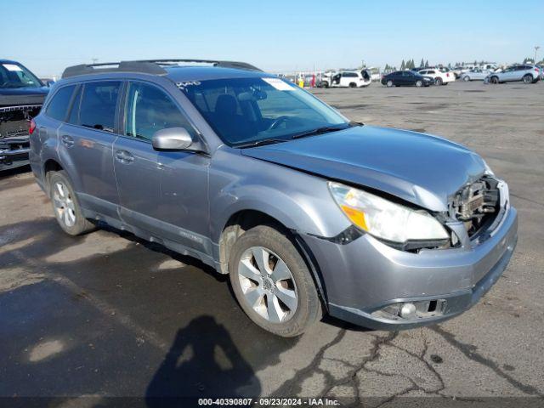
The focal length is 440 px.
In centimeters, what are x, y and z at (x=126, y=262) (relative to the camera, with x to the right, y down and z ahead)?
(-149, 60, 454)

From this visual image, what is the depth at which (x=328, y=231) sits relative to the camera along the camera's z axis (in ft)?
8.58

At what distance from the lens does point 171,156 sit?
3.53m

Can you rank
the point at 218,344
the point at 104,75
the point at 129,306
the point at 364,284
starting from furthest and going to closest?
1. the point at 104,75
2. the point at 129,306
3. the point at 218,344
4. the point at 364,284

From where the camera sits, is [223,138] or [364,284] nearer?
[364,284]

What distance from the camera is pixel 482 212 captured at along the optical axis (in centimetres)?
316

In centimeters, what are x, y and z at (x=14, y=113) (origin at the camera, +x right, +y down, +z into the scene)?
(-486, -171, 836)

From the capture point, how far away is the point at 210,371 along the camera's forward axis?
2811mm

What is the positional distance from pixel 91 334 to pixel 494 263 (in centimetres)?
287

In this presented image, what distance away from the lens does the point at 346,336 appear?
3152 millimetres

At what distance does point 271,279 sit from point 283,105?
179 centimetres

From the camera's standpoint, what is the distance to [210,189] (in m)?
3.27

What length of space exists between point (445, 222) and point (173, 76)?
248 cm

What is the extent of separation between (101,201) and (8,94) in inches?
204

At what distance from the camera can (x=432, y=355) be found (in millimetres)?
2887

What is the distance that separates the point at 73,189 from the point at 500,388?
442 centimetres

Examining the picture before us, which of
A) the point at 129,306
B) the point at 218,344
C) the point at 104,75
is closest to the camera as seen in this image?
the point at 218,344

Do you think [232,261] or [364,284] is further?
[232,261]

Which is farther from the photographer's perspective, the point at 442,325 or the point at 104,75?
the point at 104,75

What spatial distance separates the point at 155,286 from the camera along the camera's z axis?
3.99 m

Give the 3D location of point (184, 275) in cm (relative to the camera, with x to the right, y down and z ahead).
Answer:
(-82, 68, 419)

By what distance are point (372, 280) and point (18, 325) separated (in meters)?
2.74

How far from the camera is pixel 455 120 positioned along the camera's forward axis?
47.8 feet
